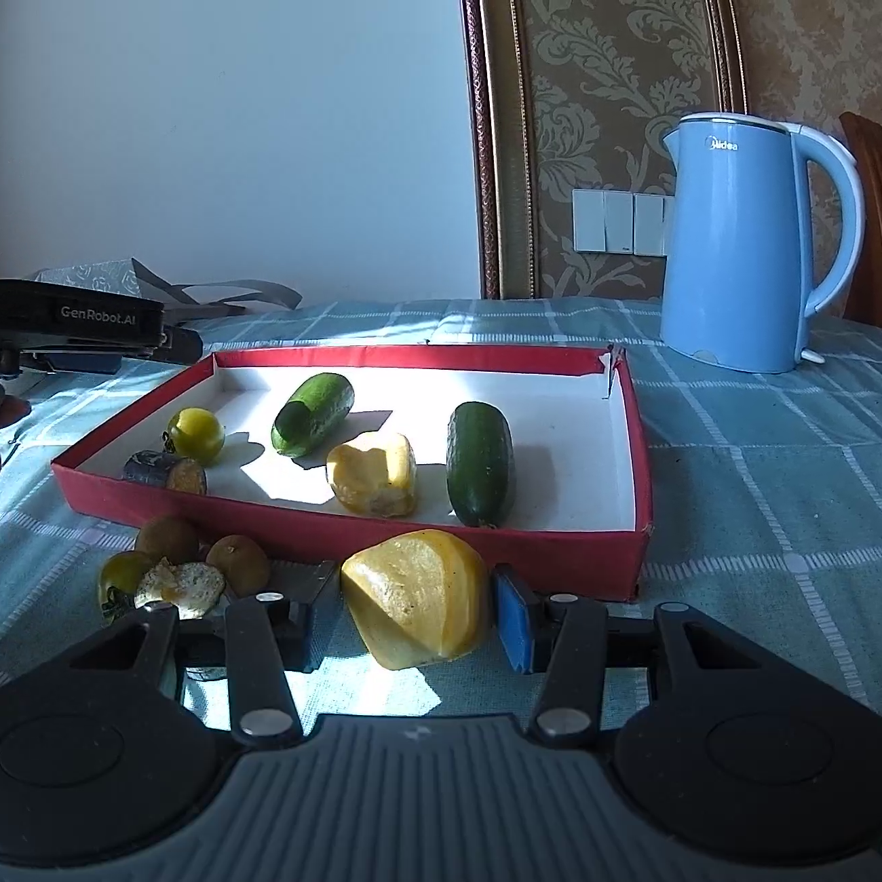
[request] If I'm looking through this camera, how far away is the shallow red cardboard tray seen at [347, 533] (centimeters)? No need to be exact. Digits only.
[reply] 19
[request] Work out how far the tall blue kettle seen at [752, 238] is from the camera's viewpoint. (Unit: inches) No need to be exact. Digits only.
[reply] 13
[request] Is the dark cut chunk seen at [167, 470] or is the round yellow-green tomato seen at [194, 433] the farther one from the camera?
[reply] round yellow-green tomato
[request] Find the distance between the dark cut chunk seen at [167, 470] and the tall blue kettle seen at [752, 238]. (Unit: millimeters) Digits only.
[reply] 463
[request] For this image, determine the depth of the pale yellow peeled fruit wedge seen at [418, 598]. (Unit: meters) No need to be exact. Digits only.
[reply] 0.12
